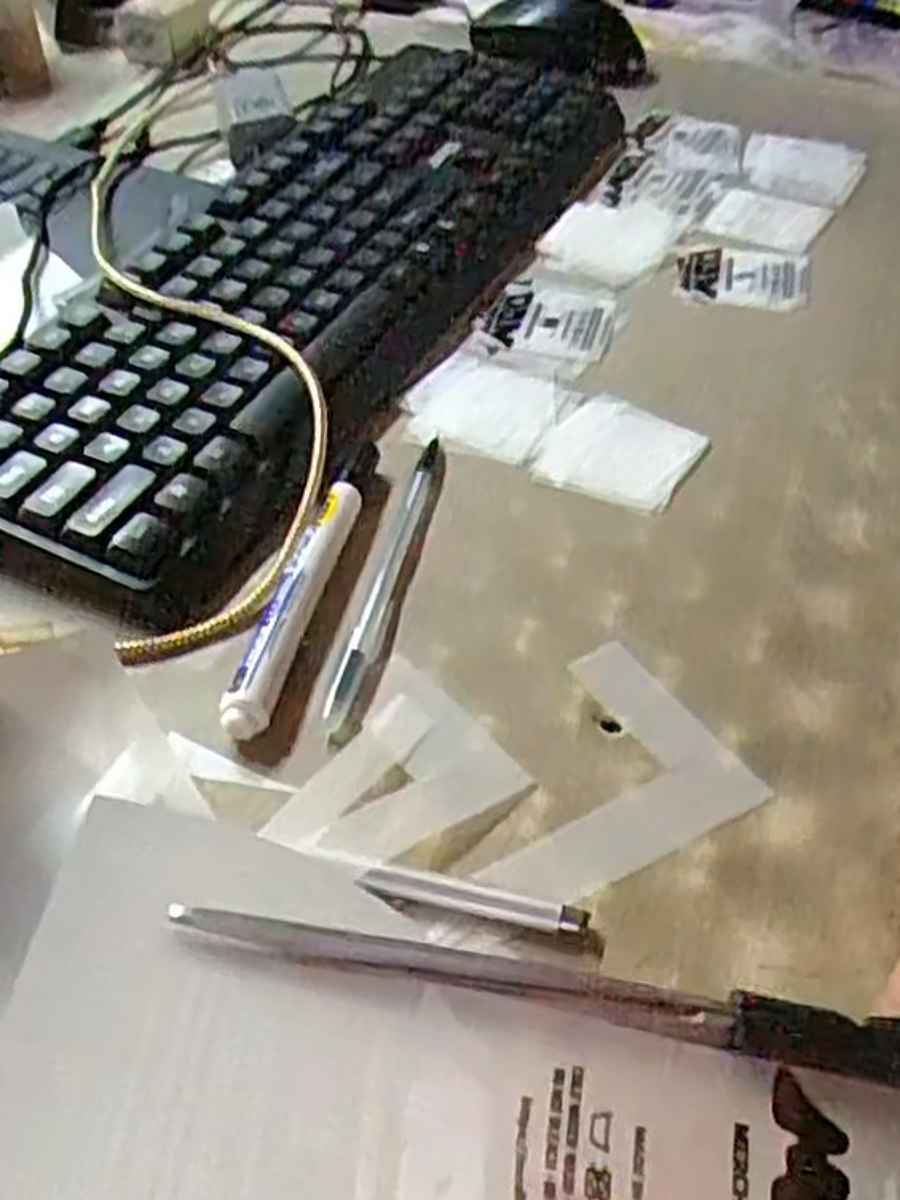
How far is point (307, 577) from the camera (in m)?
0.341
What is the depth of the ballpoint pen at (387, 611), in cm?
35.3
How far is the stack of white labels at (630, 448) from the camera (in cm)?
39.0
